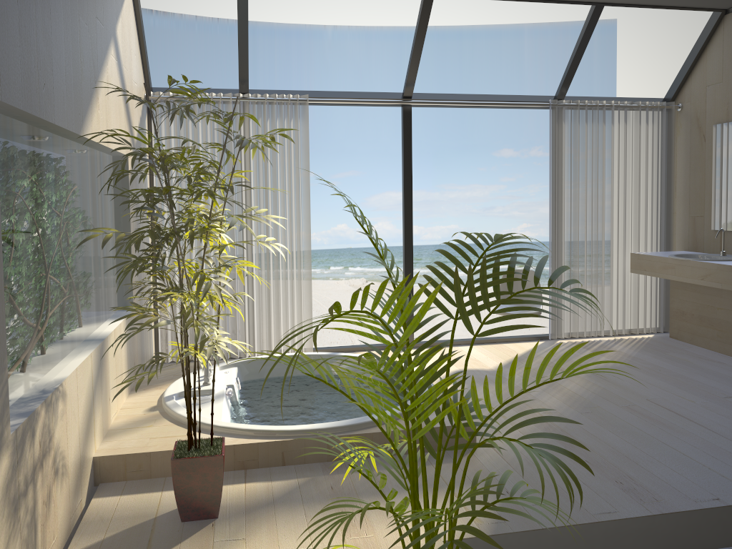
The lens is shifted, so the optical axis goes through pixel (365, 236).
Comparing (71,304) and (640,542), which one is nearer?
(640,542)

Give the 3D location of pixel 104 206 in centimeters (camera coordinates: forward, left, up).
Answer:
(345, 142, 17)

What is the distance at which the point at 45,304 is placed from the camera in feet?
7.74

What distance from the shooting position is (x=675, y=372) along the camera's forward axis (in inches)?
178

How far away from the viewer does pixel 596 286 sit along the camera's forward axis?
5567mm

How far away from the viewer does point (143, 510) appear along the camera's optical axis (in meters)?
2.59

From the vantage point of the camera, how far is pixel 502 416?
3666mm

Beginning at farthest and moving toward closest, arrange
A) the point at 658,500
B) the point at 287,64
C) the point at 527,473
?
the point at 287,64 > the point at 527,473 > the point at 658,500

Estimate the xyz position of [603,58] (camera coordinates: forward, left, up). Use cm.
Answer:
(1521, -571, 427)

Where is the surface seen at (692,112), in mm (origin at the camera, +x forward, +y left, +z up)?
(5507, -2840, 1079)

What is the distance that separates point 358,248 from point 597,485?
1302cm

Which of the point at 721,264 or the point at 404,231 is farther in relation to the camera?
the point at 404,231

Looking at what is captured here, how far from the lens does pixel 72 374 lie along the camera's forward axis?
253cm

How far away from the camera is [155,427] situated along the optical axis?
321 cm

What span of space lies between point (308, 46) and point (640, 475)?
13.9 metres

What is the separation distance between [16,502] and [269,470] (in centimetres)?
127

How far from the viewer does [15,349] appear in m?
2.04

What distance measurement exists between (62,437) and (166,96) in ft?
9.96

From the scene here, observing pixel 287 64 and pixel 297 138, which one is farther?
pixel 287 64

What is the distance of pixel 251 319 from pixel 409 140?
196 centimetres

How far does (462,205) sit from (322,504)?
1350 centimetres

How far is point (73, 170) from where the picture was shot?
111 inches

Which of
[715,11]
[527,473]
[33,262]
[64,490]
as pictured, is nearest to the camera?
[33,262]
